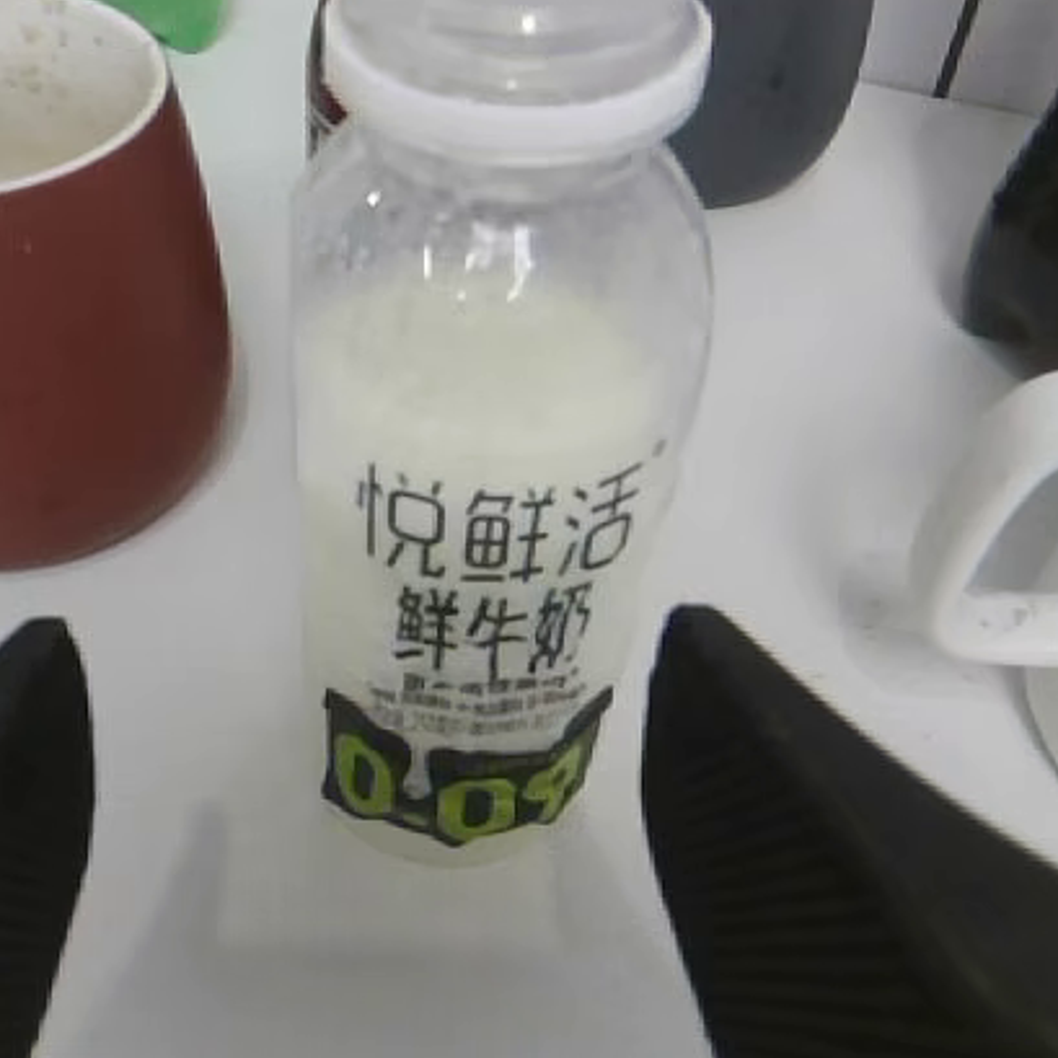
Any idea how wide the milk at (482, 422) is? In centimeters, please.
Answer: It measures about 4.3 cm.
I'd like the distance from the camera to the milk at (482, 422). In centimeters, please.
Answer: The depth is 13.8 cm.
